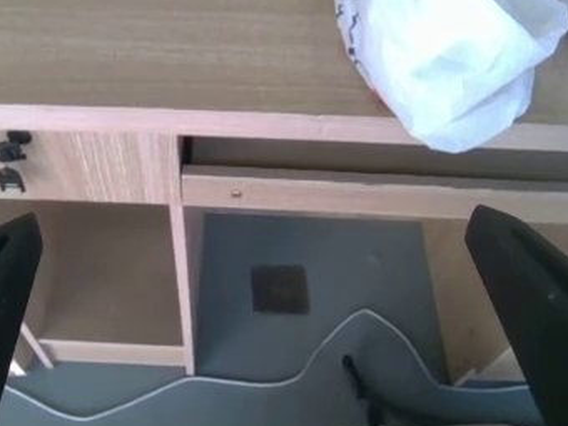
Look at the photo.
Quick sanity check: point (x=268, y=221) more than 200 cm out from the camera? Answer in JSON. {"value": false}
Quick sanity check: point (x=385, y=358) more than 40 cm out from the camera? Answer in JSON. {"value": true}
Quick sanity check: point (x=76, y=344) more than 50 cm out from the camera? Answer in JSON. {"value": true}
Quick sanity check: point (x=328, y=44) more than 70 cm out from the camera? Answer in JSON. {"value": false}
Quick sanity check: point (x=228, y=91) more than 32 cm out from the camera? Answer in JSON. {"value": true}
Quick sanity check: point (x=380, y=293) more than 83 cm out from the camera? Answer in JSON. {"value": true}
